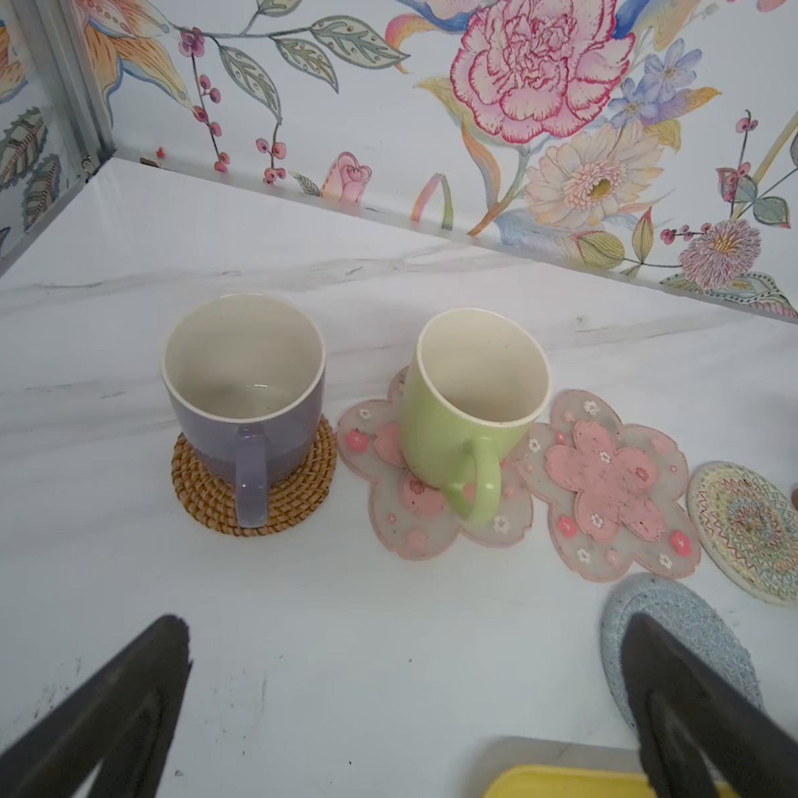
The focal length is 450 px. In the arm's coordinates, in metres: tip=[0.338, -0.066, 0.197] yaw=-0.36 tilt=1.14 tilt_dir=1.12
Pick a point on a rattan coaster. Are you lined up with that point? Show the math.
Rattan coaster: at (300, 497)
Going straight down, the gripper lands at: (335, 718)
Error right in the picture ≈ -0.033 m
Error up in the picture ≈ 0.114 m
Picture right, in the arm's axes = (cos(yaw), sin(yaw)) = (cos(-0.36), sin(-0.36)) = (0.936, -0.352)
Picture up, in the arm's axes = (-sin(yaw), cos(yaw)) = (0.352, 0.936)
Move = error right × picture right + error up × picture up = -0.033 × (0.936, -0.352) + 0.114 × (0.352, 0.936) = (0.009, 0.118) m
New position = tip + move = (0.338, -0.066) + (0.009, 0.118) = (0.347, 0.052) m
Distance to move = √(0.009² + 0.118²) = 0.118 m
Lined up (within 0.02 m)? 0.118 ≥ 0.02, so no
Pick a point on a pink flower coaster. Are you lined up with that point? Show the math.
Pink flower coaster: at (396, 527)
Going straight down, the gripper lands at: (335, 718)
Error right in the picture ≈ 0.033 m
Error up in the picture ≈ 0.100 m
Picture right, in the arm's axes = (cos(yaw), sin(yaw)) = (cos(-0.36), sin(-0.36)) = (0.936, -0.352)
Picture up, in the arm's axes = (-sin(yaw), cos(yaw)) = (0.352, 0.936)
Move = error right × picture right + error up × picture up = 0.033 × (0.936, -0.352) + 0.100 × (0.352, 0.936) = (0.066, 0.082) m
New position = tip + move = (0.338, -0.066) + (0.066, 0.082) = (0.404, 0.016) m
Distance to move = √(0.066² + 0.082²) = 0.105 m
Lined up (within 0.02 m)? 0.105 ≥ 0.02, so no
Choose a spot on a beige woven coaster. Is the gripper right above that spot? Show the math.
Beige woven coaster: at (755, 533)
Going straight down, the gripper lands at: (335, 718)
Error right in the picture ≈ 0.319 m
Error up in the picture ≈ 0.112 m
Picture right, in the arm's axes = (cos(yaw), sin(yaw)) = (cos(-0.36), sin(-0.36)) = (0.936, -0.352)
Picture up, in the arm's axes = (-sin(yaw), cos(yaw)) = (0.352, 0.936)
Move = error right × picture right + error up × picture up = 0.319 × (0.936, -0.352) + 0.112 × (0.352, 0.936) = (0.338, -0.007) m
New position = tip + move = (0.338, -0.066) + (0.338, -0.007) = (0.676, -0.073) m
Distance to move = √(0.338² + (-0.007)²) = 0.338 m
Lined up (within 0.02 m)? 0.338 ≥ 0.02, so no
